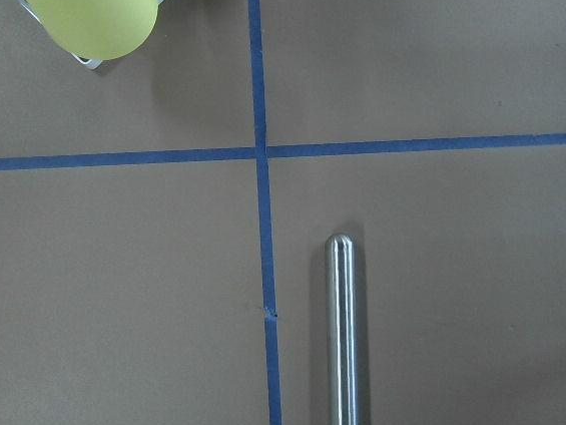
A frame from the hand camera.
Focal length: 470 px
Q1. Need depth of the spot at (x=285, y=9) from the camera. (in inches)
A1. Roughly 15in from the viewpoint.

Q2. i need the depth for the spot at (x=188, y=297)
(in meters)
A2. The spot at (x=188, y=297) sits about 0.39m away.

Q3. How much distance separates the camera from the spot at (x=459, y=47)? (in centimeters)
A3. About 39cm from the camera.

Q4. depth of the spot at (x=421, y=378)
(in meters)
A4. Its depth is about 0.39m.

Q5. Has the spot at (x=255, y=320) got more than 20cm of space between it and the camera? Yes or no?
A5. yes

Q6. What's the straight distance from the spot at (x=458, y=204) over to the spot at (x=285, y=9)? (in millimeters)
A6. roughly 220mm

